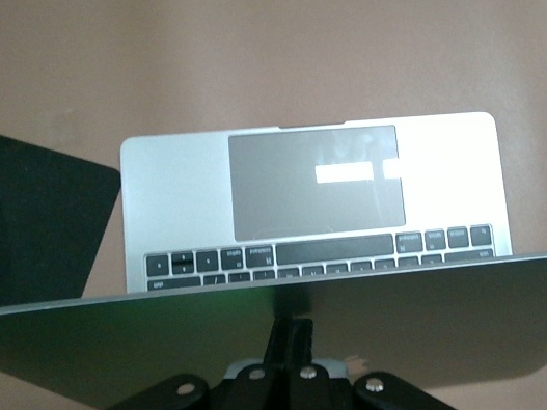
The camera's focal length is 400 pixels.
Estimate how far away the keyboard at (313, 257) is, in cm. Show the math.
Actual span ≈ 27.3 cm
Edge pixels: (145, 272), (492, 242)
Span in the image = √((492 - 145)² + (272 - 242)²) = 348 px
Distance from the camera = focal length × actual span / span in the image = 400 × 27.3 / 348 = 31.4 cm
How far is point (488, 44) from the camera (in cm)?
34.8
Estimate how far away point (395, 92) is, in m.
0.34
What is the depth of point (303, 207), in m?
0.32
